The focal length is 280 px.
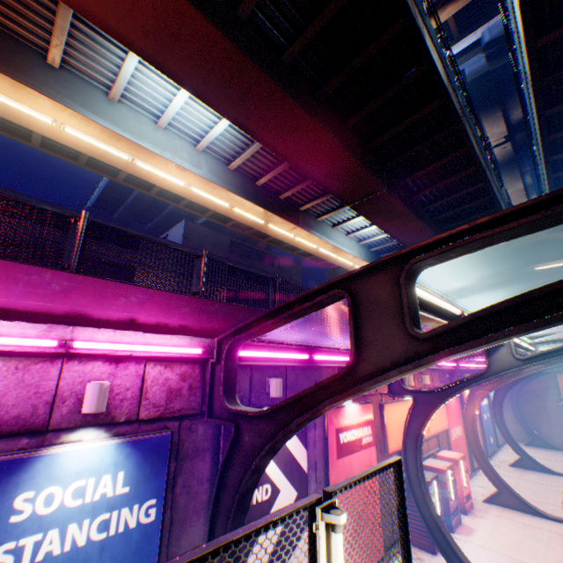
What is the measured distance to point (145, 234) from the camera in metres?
26.5

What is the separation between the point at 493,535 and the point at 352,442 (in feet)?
23.1

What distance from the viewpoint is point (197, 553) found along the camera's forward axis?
1.27 meters

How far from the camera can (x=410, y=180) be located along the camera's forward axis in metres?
15.3

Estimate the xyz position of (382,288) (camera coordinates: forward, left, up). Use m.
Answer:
(3.21, -1.15, -0.09)

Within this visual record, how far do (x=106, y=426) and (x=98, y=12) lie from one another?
30.3 ft

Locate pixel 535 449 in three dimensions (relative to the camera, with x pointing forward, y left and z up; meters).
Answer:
(21.03, -18.96, -12.59)

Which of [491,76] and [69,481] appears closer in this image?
[69,481]

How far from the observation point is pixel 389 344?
3.02 m

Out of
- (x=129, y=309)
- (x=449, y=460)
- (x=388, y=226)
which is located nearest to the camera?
(x=129, y=309)

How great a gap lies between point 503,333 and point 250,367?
526 centimetres

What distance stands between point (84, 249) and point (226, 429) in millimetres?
4475

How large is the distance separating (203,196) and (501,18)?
14454mm

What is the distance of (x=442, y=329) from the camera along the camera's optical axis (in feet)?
8.59

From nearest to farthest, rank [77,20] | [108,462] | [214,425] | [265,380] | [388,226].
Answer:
[108,462] → [214,425] → [265,380] → [77,20] → [388,226]

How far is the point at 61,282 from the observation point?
4430mm

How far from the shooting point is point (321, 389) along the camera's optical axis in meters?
3.50

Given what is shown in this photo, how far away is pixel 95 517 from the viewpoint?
13.2 ft

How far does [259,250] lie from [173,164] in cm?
2504

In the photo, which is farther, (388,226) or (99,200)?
(99,200)

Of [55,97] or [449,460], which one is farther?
[449,460]

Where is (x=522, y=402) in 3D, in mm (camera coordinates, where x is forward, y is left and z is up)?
(24141, -20633, -10373)

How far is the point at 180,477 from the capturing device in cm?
509
